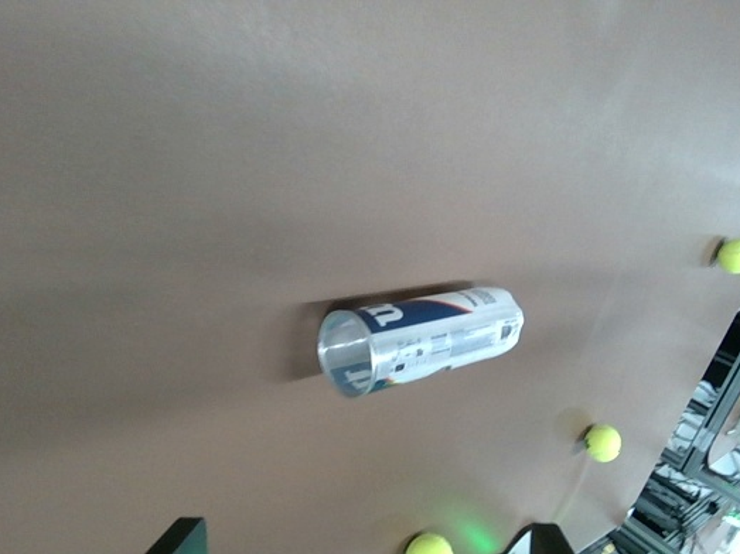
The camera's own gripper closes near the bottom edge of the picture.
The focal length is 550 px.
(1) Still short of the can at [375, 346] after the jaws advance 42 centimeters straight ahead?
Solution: No
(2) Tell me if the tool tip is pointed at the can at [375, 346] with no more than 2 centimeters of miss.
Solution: No
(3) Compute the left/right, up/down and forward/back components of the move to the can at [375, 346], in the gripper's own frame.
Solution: Left 1.2 centimeters, up 3.7 centimeters, forward 27.7 centimeters
